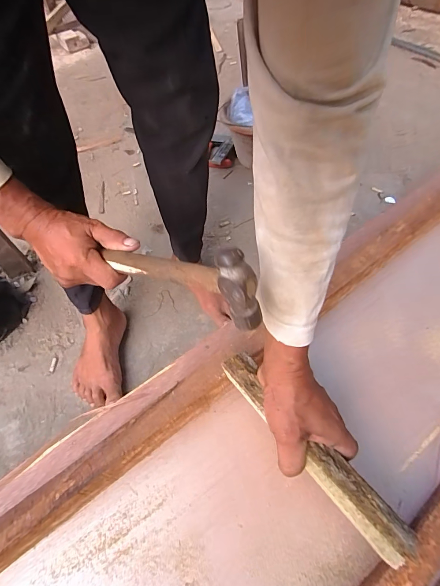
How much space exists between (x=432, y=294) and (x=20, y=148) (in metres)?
0.656

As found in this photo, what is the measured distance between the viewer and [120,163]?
3.757ft

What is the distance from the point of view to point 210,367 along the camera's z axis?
1.471ft

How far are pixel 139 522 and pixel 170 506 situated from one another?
1.56 inches

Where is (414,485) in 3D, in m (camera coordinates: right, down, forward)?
(0.233, 0.231, 0.395)

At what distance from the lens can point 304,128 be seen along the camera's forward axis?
0.227 m

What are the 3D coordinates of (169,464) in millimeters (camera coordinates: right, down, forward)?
(-66, 225, 432)

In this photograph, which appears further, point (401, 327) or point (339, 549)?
point (401, 327)

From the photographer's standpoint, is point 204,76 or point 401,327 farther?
point 401,327

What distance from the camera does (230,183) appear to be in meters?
1.047

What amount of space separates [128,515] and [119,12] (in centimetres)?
58.9

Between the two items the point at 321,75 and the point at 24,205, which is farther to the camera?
the point at 24,205

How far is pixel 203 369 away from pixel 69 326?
467mm

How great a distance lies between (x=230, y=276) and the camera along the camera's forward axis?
249 mm

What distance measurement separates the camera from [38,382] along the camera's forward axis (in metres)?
0.701

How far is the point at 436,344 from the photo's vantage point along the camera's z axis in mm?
499

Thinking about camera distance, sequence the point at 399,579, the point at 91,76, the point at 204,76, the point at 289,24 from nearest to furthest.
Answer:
the point at 289,24 < the point at 399,579 < the point at 204,76 < the point at 91,76

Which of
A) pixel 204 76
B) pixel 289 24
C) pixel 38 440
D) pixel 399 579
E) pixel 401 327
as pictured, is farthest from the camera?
pixel 38 440

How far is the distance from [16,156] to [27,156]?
1.3 cm

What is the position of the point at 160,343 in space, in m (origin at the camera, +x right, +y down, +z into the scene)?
(-0.134, 0.112, 0.737)

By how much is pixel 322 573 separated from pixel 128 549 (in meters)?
0.216

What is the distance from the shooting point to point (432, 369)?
48.0 cm

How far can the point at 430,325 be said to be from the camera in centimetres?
52.3
